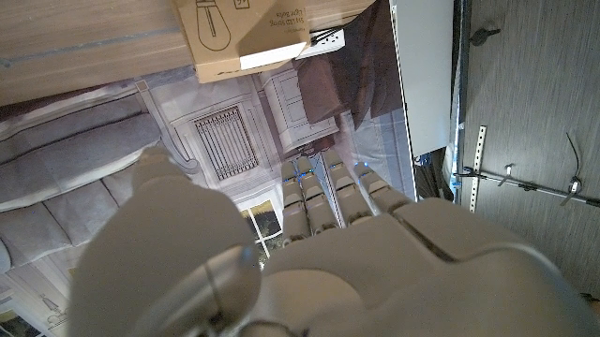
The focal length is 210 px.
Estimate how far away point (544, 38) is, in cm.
101.6
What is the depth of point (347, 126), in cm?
73.5
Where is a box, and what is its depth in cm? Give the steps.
Location: (245, 34)
Edges: (187, 41), (308, 41)
Span in the image = 308 − 187 = 121 px
True span ≈ 14.8 cm
Distance from the camera = focal length × true span / span in the image = 210 × 14.8 / 121 = 25.7 cm
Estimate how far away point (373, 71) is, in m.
0.705
